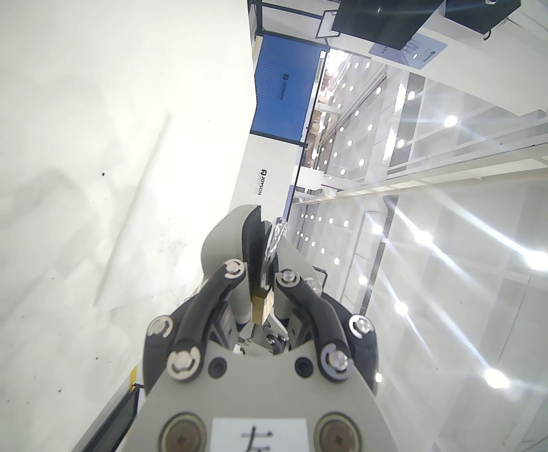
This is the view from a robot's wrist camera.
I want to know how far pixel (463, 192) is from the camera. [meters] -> 4.514
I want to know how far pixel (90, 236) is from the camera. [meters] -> 0.147
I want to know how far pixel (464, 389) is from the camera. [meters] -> 3.949
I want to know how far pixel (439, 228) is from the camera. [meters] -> 4.909
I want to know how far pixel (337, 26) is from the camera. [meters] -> 1.983
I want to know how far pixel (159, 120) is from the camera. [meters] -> 0.189
